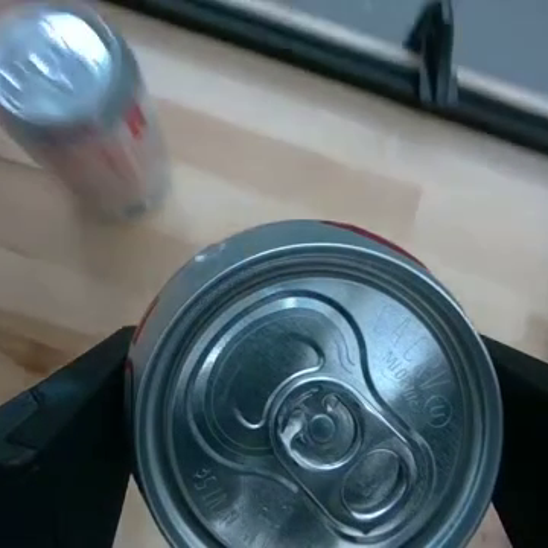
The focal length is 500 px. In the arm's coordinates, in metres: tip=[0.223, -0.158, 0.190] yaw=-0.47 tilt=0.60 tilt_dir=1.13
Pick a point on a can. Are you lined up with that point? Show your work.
Can: at (314, 387)
Where the gripper would land if it went straight down: (313, 353)
Offset right in the picture ≈ -0.002 m
Offset up in the picture ≈ -0.008 m
Picture right, in the arm's axes = (cos(yaw), sin(yaw)) = (cos(-0.47), sin(-0.47)) = (0.892, -0.453)
Picture up, in the arm's axes = (-sin(yaw), cos(yaw)) = (0.453, 0.892)
Move = offset right × picture right + offset up × picture up = -0.002 × (0.892, -0.453) + (-0.008) × (0.453, 0.892) = (-0.005, -0.006) m
Goal = tip + move = (0.223, -0.158) + (-0.005, -0.006) = (0.218, -0.164) m
Length of the move = √((-0.005)² + (-0.006)²) = 0.008 m
Lined up (within 0.02 m)? 0.008 < 0.02, so yes
